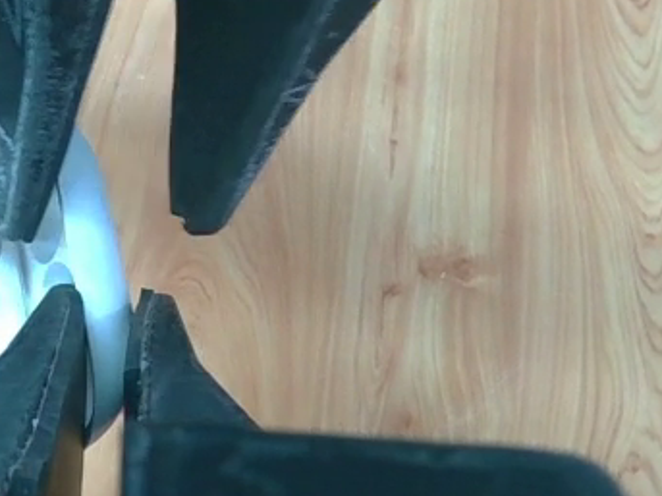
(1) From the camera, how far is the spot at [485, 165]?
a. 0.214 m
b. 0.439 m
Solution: b
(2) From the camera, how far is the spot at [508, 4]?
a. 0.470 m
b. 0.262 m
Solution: a
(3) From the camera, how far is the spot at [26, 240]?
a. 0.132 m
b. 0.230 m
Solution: a
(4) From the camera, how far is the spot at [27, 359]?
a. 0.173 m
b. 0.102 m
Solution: b
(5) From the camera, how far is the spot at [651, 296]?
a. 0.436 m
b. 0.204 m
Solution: a
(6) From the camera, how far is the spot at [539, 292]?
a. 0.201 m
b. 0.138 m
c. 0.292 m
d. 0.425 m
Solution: d
